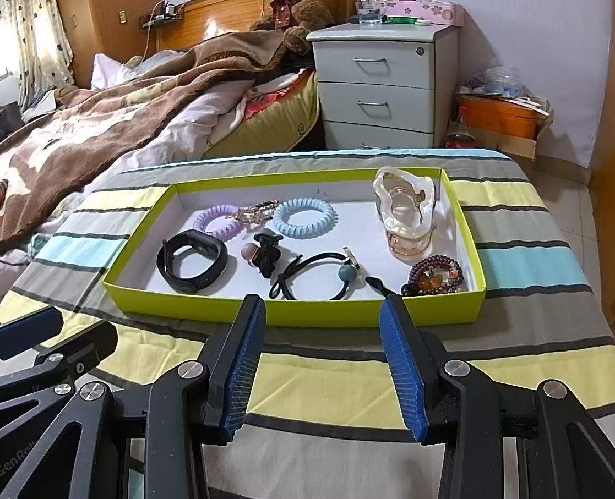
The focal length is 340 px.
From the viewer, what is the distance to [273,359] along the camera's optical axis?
0.210m

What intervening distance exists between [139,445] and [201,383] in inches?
5.97

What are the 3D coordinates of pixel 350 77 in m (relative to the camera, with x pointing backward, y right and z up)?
(-0.938, 0.131, 0.524)

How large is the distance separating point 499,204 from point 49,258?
0.506 m

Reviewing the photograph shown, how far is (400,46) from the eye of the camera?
0.792 metres

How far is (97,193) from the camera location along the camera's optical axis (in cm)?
43.2

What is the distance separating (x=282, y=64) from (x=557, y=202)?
113.9 cm

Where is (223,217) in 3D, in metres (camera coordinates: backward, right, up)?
(-0.331, -0.084, 0.031)

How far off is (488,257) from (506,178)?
13.3cm

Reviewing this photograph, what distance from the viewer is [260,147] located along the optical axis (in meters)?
0.945

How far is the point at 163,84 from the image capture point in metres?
1.038

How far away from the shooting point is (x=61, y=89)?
1.831m

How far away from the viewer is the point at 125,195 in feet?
1.348

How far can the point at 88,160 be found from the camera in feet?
2.128

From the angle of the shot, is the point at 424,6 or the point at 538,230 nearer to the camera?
the point at 538,230

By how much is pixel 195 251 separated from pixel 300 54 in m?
0.994

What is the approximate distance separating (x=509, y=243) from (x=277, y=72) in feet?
3.428

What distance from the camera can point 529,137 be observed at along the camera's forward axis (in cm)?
93.3

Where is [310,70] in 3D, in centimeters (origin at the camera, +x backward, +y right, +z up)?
(-106.1, 0.6, 62.1)

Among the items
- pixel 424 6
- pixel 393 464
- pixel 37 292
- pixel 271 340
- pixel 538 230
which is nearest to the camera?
pixel 393 464

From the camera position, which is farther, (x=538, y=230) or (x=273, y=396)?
(x=538, y=230)

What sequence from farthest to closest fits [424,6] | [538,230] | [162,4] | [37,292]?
[162,4]
[424,6]
[37,292]
[538,230]

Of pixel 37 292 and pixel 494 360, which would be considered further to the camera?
pixel 37 292
